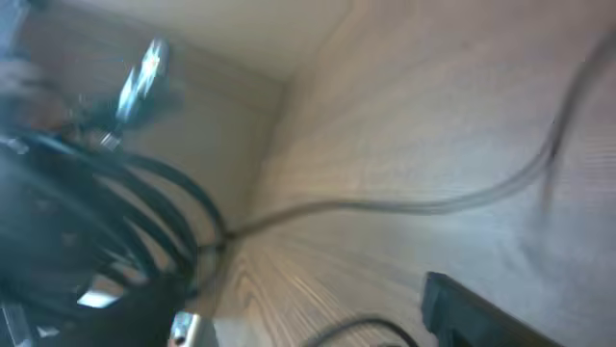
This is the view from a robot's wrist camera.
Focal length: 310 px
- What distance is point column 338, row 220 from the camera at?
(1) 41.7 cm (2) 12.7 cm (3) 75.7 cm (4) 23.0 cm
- (1)
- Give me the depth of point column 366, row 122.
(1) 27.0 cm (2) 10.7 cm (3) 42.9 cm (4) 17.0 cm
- (3)
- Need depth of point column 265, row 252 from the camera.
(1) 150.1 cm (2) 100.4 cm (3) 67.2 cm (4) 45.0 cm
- (3)
